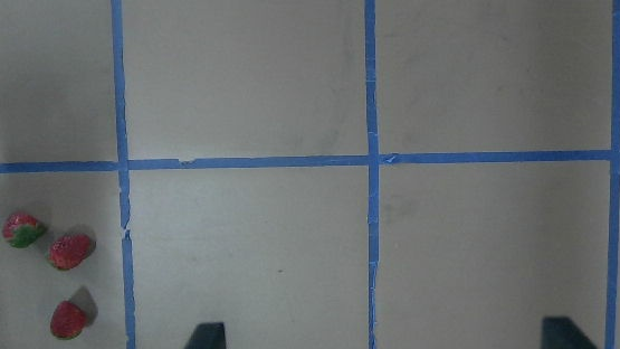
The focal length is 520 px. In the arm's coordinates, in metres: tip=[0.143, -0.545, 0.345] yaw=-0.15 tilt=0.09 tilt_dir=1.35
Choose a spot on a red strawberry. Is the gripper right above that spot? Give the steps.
Red strawberry: pixel (22, 229)
Going straight down, the gripper lands at: (356, 199)
Offset right in the image ≈ -0.310 m
Offset up in the image ≈ -0.018 m
Image right, in the arm's axes = (cos(yaw), sin(yaw)) = (cos(-0.15), sin(-0.15)) = (0.989, -0.149)
Image up, in the arm's axes = (-sin(yaw), cos(yaw)) = (0.149, 0.989)
Move = offset right * image right + offset up * image up = -0.310 * (0.989, -0.149) + (-0.018) * (0.149, 0.989) = (-0.309, 0.028) m
Target = tip + move = (0.143, -0.545) + (-0.309, 0.028) = (-0.166, -0.517) m
Length of the move = sqrt((-0.309)^2 + 0.028^2) = 0.310 m
Lined up (within 0.02 m)? 0.310 >= 0.02, so no
